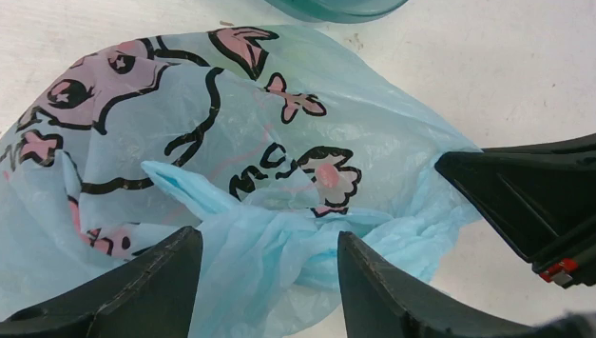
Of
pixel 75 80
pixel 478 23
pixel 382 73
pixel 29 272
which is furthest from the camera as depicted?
pixel 478 23

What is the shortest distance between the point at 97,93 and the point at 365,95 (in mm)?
165

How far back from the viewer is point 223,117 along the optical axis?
0.797ft

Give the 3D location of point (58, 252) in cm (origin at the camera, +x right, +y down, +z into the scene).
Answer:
(-12.4, 4.3, 20.4)

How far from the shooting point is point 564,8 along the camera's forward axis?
0.53 meters

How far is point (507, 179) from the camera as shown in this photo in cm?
24.6

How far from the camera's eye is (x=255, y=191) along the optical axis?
240 mm

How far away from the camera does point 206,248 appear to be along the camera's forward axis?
0.591 feet

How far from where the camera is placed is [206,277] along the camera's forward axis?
0.18m

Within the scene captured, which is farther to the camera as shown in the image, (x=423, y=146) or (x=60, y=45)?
(x=60, y=45)

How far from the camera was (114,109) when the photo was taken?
9.26 inches

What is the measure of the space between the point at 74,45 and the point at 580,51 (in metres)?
0.57

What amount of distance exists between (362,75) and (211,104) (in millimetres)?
104

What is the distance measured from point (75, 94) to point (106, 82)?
0.76 inches

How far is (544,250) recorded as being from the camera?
23.7 centimetres

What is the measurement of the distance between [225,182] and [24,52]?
0.19 metres

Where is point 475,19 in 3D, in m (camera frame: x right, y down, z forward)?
(0.196, -0.165, 0.470)

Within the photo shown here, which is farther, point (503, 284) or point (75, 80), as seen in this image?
point (503, 284)

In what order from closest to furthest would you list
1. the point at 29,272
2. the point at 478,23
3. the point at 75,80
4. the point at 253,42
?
1. the point at 29,272
2. the point at 75,80
3. the point at 253,42
4. the point at 478,23

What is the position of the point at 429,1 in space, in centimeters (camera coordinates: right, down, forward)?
(13.8, -17.5, 44.6)

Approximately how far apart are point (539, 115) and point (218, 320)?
466 mm

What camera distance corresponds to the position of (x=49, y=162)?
0.21 m

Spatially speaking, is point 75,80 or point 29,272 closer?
point 29,272
